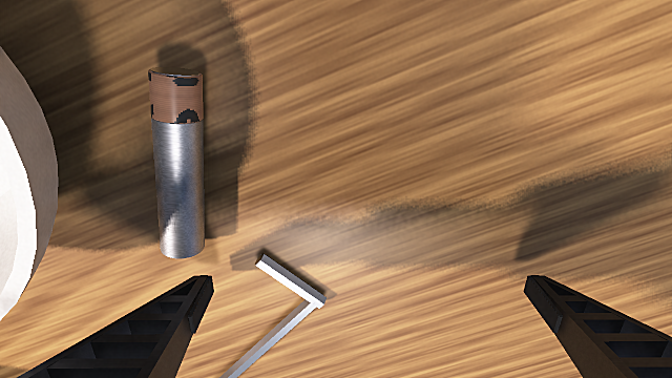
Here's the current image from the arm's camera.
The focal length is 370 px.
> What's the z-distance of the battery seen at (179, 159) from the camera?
80 mm
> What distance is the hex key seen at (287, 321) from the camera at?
109 mm
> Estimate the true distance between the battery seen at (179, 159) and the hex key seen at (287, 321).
57 mm
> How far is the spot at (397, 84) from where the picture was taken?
84 mm
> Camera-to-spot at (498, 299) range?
111 mm
